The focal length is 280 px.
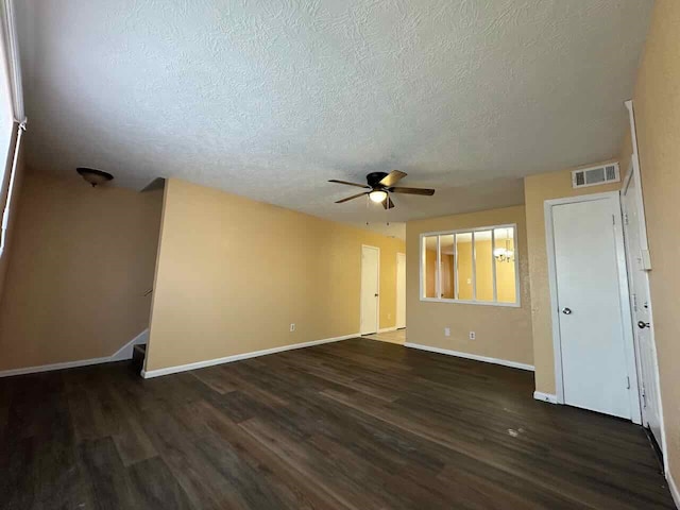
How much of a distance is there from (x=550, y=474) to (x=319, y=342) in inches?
164

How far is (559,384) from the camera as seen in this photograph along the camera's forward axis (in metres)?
2.91

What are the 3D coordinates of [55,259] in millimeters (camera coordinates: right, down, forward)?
(-3825, 64, 3736)

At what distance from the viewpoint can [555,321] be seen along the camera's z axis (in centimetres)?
296

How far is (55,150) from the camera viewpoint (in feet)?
9.85

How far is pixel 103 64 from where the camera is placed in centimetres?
178

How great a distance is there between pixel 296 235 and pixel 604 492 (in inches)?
185

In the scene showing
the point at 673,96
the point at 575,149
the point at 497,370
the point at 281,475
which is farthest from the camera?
the point at 497,370

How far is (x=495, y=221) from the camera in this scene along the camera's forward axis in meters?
4.64

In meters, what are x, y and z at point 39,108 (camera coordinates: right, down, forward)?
(-2.45, -1.19, 2.27)

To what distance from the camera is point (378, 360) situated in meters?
4.45

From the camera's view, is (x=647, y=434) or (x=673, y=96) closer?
(x=673, y=96)

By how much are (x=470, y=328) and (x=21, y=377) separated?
6.19 metres

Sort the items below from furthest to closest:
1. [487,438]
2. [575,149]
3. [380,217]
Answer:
1. [380,217]
2. [575,149]
3. [487,438]

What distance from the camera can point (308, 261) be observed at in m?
5.48

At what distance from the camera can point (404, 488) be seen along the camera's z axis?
167 cm

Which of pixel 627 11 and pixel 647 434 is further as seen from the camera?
pixel 647 434

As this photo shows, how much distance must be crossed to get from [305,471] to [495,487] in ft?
3.86

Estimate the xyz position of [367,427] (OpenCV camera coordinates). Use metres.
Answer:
(0.23, 1.47, 2.37)

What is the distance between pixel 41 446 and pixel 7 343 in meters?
2.40

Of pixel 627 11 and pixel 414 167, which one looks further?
pixel 414 167

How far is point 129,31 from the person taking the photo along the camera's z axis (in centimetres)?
153

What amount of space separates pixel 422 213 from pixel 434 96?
10.5 ft
